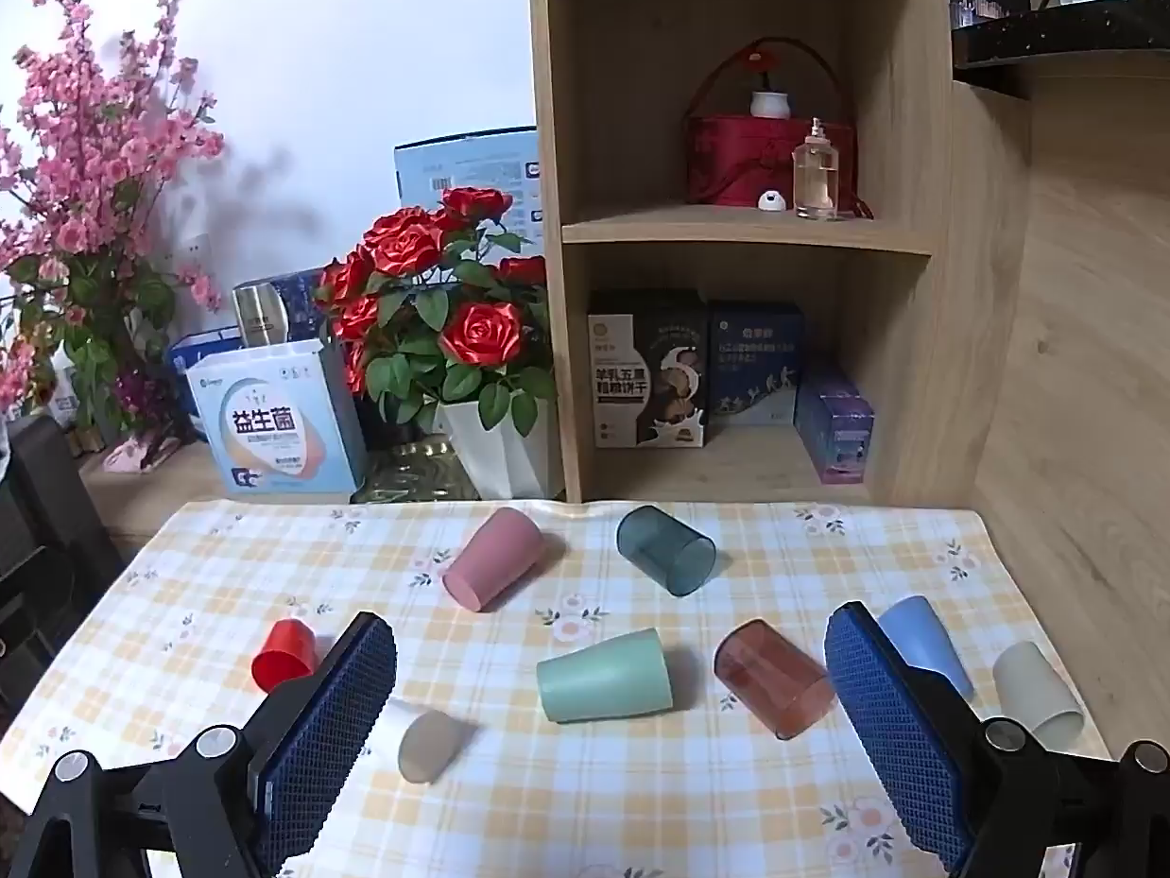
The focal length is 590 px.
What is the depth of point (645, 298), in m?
0.894
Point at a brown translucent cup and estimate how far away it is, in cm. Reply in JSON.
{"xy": [784, 687], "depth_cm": 42.2}
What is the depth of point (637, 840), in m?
0.373
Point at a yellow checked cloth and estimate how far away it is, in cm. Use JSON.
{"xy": [685, 867], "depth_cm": 34.9}
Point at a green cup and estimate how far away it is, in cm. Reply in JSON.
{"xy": [616, 679], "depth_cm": 44.9}
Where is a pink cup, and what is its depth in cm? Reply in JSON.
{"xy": [507, 546], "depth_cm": 60.7}
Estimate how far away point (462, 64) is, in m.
0.771
